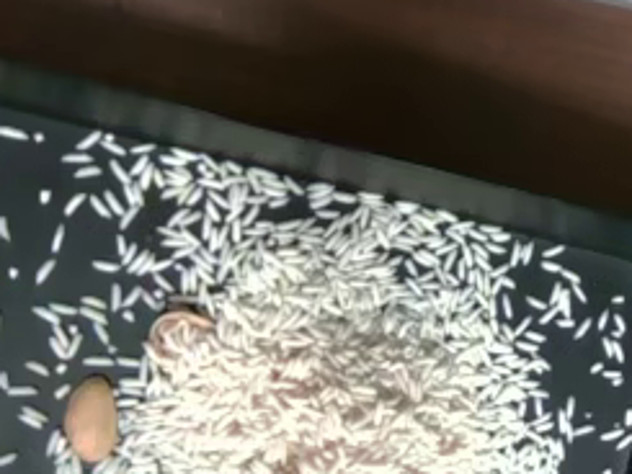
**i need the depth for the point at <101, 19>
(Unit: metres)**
Approximately 0.218m

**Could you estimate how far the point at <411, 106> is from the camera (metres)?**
Approximately 0.223m

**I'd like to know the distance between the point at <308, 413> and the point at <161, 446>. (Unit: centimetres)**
Approximately 3.7cm

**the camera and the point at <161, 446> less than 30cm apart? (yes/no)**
Yes

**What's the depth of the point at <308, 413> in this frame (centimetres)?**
Approximately 22.0cm

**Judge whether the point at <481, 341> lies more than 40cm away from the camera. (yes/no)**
No

